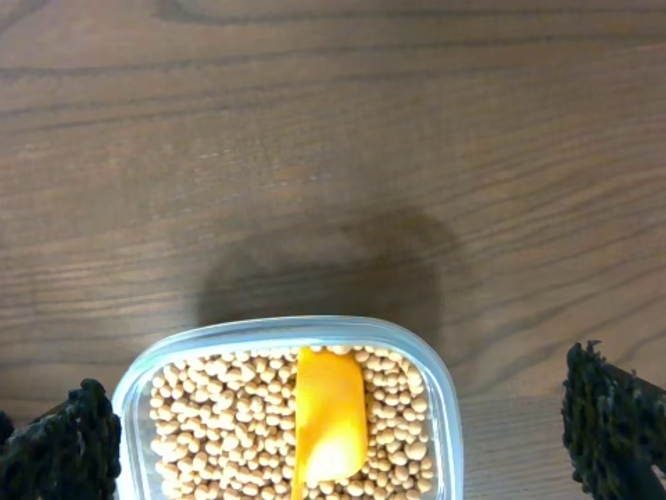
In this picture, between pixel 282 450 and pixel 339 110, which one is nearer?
pixel 282 450

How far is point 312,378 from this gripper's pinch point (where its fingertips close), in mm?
121

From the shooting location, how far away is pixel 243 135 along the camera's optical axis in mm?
269

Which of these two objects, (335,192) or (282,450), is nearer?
(282,450)

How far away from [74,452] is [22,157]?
0.857 ft

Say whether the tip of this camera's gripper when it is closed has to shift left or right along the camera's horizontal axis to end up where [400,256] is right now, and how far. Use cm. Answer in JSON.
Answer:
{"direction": "right", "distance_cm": 4.2}

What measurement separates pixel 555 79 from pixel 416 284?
0.466 feet

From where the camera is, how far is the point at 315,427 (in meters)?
0.205

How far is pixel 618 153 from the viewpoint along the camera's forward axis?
0.262m

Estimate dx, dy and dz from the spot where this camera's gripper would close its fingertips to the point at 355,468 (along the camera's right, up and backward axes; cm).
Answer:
(1.3, -6.7, -11.4)

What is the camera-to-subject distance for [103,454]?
92 millimetres

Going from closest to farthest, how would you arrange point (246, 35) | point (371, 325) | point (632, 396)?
point (632, 396) → point (371, 325) → point (246, 35)

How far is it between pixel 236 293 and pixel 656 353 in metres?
0.255

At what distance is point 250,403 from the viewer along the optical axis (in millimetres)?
220

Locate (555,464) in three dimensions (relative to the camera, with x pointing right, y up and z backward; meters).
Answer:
(0.137, -0.132, -0.278)

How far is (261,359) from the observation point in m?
0.219

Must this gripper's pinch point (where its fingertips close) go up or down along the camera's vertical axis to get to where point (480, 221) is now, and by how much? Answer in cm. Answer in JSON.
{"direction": "up", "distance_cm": 5.1}

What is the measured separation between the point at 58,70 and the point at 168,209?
0.357 ft

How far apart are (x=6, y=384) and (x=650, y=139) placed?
1.399 feet

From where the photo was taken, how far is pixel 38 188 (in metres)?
0.277

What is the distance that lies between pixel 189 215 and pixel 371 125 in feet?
0.403

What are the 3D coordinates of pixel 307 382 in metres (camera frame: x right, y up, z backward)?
(-0.012, -0.063, -0.213)

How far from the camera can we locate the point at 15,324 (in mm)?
285

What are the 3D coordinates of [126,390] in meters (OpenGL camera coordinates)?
(-0.096, -0.065, -0.206)

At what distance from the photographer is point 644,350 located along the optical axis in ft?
0.889

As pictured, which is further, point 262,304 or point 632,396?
point 262,304

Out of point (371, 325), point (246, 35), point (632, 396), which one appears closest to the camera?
point (632, 396)
